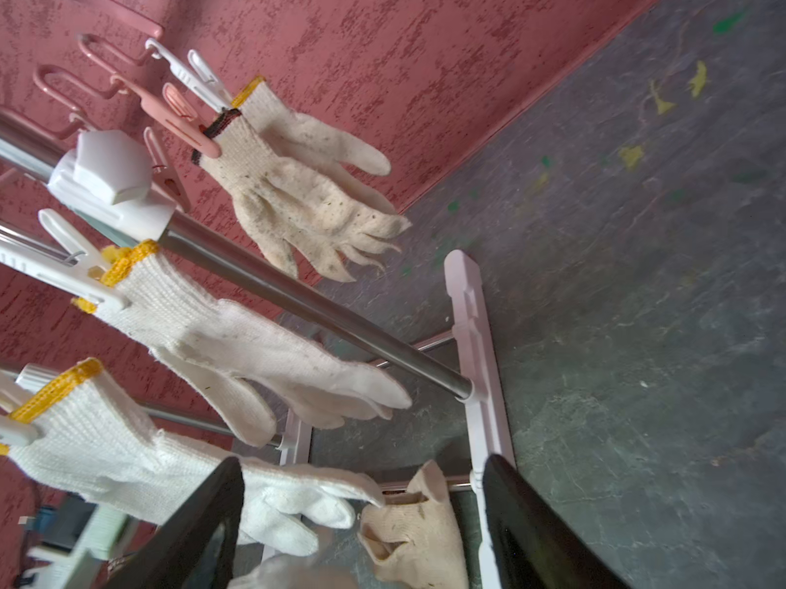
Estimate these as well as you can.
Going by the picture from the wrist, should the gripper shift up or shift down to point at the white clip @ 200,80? up
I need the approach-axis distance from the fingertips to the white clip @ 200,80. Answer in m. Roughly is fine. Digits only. 0.26
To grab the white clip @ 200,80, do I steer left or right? left
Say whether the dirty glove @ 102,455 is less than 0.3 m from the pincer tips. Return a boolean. True
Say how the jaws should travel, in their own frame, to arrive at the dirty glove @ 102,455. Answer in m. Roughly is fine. left 0.14, down 0.07, forward 0.06
